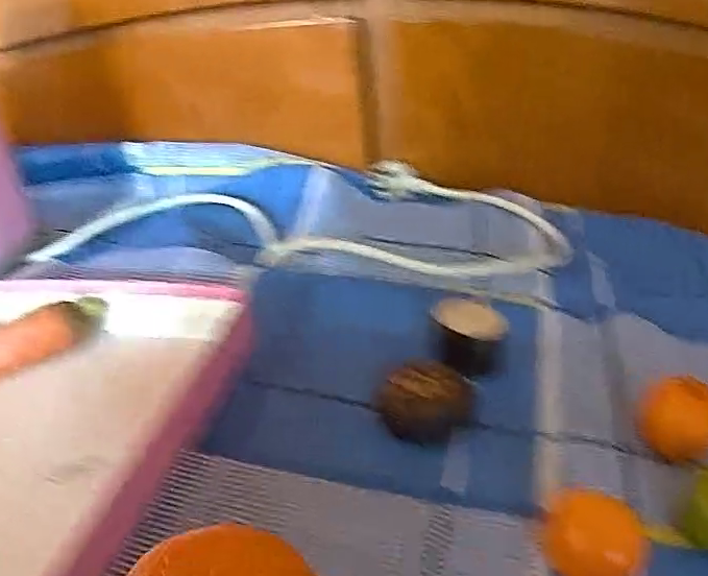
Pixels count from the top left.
Less than 39 centimetres from the camera: is that where pixel x=102, y=543 is? True or false?
True.

Range to pixel x=352, y=100 in cm?
51.4 centimetres.

What's the depth of pixel x=687, y=475 in this frame in cm?
25.5 centimetres.

hey which is further back, pixel x=534, y=411 or pixel x=266, y=308
Pixel x=266, y=308.

Which is farther from the spot the photo was taken from, pixel x=631, y=451 or pixel x=583, y=338?
Pixel x=583, y=338.

If you stretched a string from pixel x=687, y=475 straight to pixel x=534, y=411, how long would it be in cm?
8.0 centimetres.

In three-dimensional space, how far apart are pixel x=352, y=100 and pixel x=266, y=308 in cm?
23.6 centimetres.

